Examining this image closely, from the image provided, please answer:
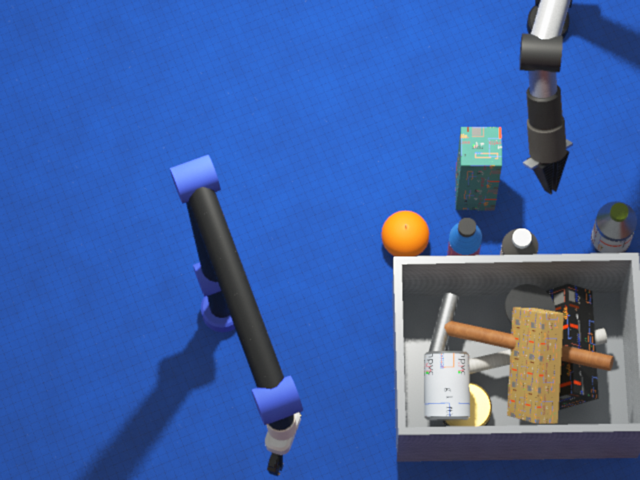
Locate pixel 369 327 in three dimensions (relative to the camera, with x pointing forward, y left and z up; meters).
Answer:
(3.591, -0.084, -0.149)

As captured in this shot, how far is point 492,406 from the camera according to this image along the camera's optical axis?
3535 millimetres

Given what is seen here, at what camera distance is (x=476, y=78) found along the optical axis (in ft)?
12.30

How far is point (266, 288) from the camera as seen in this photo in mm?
3619

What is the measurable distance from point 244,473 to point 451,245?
513mm

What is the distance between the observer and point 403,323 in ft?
11.78

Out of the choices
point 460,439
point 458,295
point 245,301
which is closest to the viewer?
point 245,301

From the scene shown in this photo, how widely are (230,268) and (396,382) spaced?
1.578 ft

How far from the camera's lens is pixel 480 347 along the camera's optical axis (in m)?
3.57

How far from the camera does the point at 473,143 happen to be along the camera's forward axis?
11.434ft

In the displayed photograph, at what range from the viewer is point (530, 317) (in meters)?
3.40

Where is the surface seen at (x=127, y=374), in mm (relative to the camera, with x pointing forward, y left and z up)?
(3569, 326, -228)

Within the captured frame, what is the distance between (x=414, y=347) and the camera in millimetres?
3574

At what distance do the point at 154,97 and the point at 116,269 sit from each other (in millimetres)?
329

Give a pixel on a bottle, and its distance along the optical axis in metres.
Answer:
(465, 239), 3.496 metres

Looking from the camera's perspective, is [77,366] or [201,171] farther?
[77,366]

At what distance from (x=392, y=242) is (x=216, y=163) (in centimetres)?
35.7
